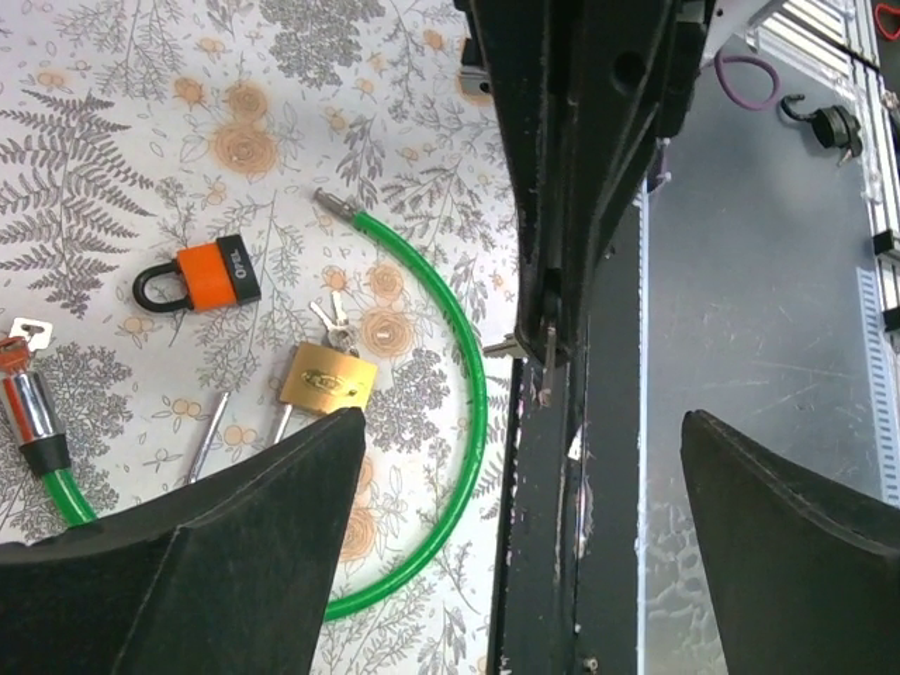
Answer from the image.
Is the orange padlock seen at column 201, row 274 positioned less than 190mm from the arm's fingertips? Write 1 for yes and 0 for no.
0
The orange key seen at column 9, row 353: still ahead of the fingertips after they advance 80mm in the direction they face? Write 1 for yes and 0 for no.
1
Give the lateral move that would center the gripper on the orange key seen at column 9, row 353. I need it in mm. A rough figure will do.
left: 300
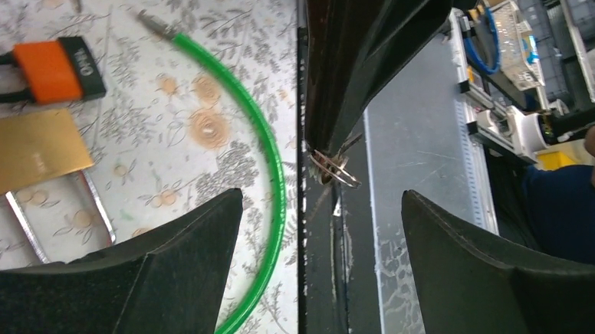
Is the orange-and-black block positioned less than 280mm from the arm's fingertips? Write 1 for yes and 0 for no.
1
